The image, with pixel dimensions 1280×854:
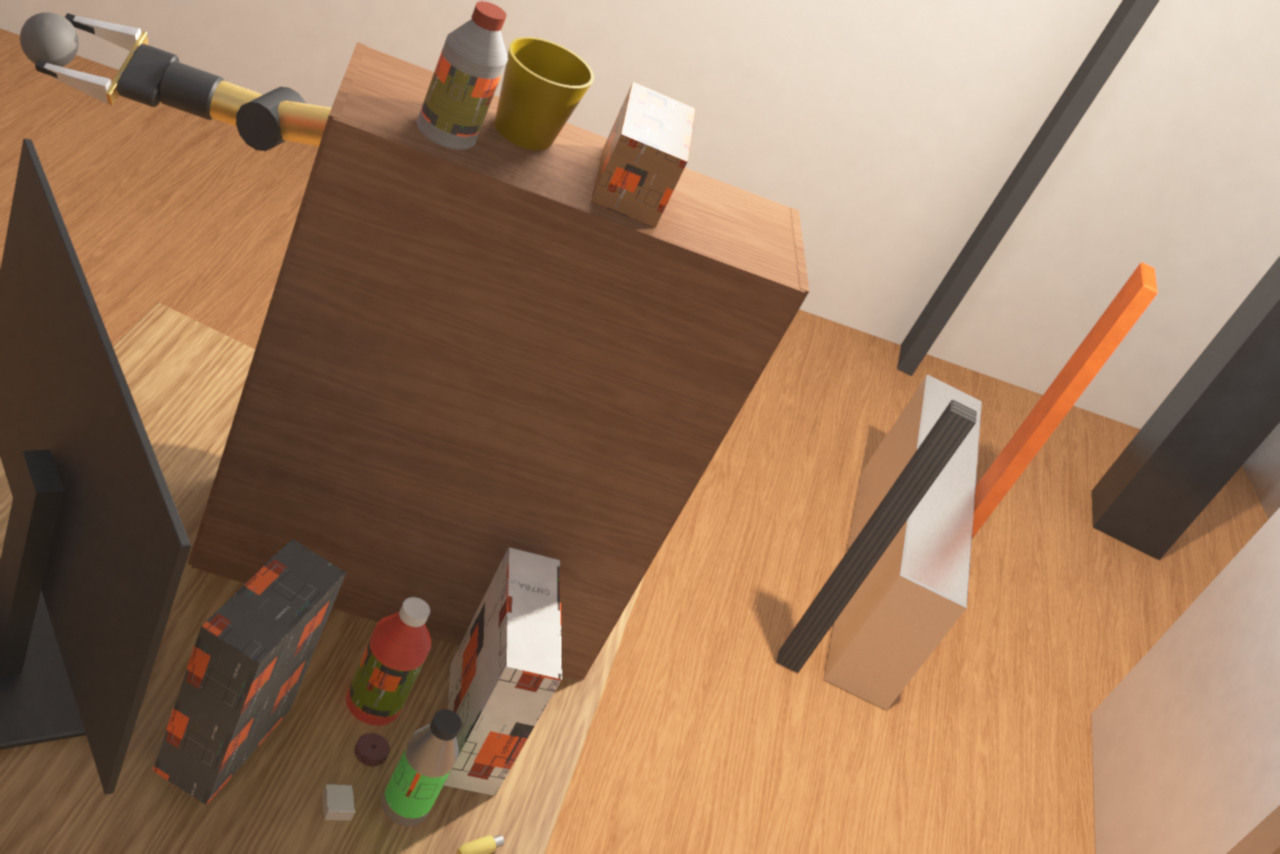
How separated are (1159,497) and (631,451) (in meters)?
2.88

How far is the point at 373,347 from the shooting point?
1551 millimetres

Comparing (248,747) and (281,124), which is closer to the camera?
(248,747)

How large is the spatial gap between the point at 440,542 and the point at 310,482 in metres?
0.16

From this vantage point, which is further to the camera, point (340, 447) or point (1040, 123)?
point (1040, 123)

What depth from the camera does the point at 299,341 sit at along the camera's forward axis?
154.8 cm

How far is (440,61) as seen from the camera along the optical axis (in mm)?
1400

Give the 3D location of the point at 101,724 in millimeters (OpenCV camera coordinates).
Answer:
(-479, 264, 1339)

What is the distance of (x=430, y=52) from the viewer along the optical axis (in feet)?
13.04

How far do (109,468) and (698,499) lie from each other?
2.41 metres

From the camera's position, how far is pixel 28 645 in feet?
5.17

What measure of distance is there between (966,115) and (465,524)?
2.80m

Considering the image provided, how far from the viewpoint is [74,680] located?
4.593ft

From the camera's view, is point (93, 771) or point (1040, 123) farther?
point (1040, 123)

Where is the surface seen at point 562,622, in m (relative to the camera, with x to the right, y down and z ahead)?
(-0.093, 0.233, 1.797)

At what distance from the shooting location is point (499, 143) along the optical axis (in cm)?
148.0

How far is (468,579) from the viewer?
175.6cm
